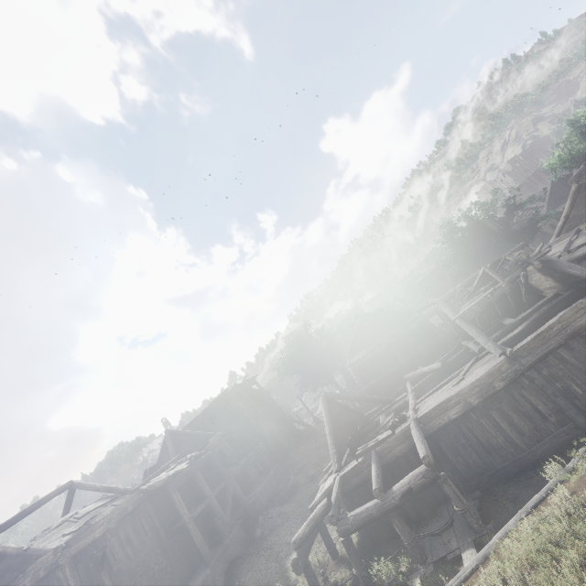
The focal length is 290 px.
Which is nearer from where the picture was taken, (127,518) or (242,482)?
(127,518)

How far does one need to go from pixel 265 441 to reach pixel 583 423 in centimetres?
2446

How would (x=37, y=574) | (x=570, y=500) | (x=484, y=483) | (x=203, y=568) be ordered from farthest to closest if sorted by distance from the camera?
1. (x=203, y=568)
2. (x=37, y=574)
3. (x=484, y=483)
4. (x=570, y=500)

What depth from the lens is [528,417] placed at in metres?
11.1

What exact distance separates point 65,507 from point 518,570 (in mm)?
26408

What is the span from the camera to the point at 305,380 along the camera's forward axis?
136ft

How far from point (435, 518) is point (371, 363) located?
2002 cm

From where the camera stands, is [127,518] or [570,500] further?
[127,518]

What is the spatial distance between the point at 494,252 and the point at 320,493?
29920 mm

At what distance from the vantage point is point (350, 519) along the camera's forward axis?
36.7ft

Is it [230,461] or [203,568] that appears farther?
[230,461]

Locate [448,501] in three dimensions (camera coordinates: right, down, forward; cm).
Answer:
(624, 838, 1179)

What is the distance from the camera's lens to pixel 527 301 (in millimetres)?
16766

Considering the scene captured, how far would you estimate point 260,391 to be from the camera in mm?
42312

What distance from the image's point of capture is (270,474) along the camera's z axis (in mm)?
24656

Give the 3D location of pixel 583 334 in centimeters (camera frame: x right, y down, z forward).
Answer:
(1064, 153, 1073)

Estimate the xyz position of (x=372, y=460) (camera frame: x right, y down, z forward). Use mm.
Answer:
(3427, 7231, 12680)

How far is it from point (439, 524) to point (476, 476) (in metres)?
2.34

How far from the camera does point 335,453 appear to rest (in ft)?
49.0

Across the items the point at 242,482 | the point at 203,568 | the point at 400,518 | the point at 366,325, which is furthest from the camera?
the point at 366,325

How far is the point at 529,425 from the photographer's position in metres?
11.1

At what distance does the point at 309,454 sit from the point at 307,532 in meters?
18.4

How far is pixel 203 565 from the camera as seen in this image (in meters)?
17.5
